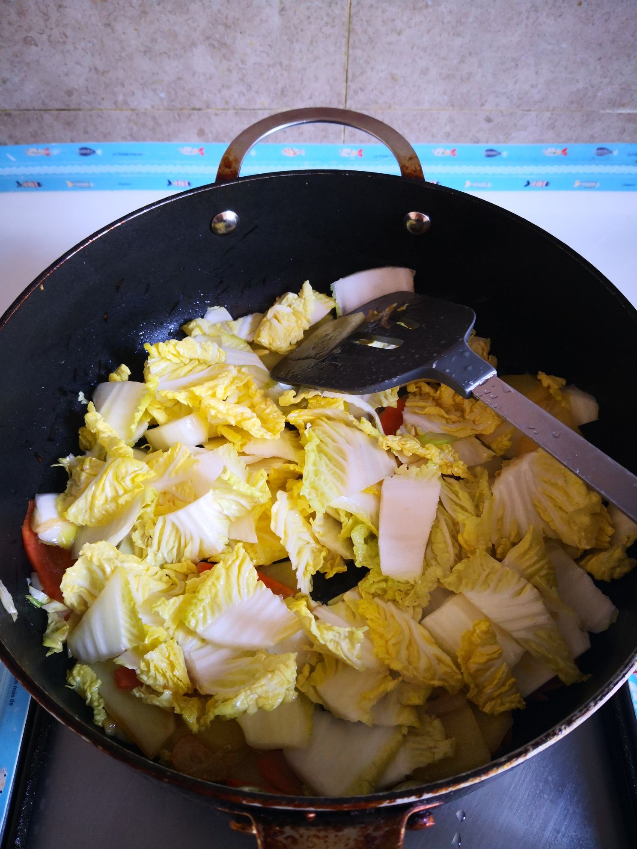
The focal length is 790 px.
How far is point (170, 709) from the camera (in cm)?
35.3
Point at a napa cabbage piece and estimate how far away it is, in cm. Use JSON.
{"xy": [514, 610], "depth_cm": 36.4}
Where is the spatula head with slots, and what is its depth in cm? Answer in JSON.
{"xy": [389, 348], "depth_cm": 40.3}
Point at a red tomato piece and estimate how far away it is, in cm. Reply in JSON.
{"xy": [45, 558], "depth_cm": 38.9}
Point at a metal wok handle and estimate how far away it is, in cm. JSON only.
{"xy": [318, 118], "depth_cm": 39.7}
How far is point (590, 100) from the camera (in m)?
0.479
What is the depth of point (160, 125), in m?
0.487
